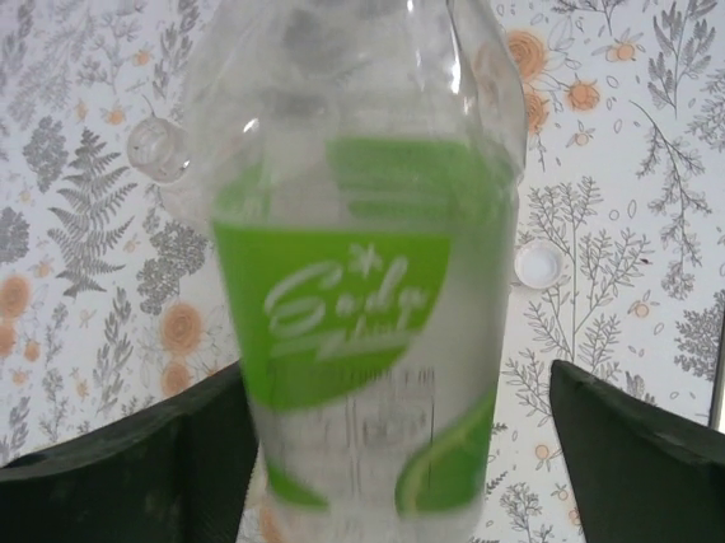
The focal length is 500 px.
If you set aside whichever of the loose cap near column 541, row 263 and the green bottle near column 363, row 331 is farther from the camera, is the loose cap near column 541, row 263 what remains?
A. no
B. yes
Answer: A
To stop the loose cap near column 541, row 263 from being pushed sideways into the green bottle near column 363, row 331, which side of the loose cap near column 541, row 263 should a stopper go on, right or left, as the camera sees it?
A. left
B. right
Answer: A
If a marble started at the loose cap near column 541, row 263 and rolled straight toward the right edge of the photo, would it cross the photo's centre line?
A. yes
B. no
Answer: B
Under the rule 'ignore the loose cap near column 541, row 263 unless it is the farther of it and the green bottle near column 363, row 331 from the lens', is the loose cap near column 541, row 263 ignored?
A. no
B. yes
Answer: A
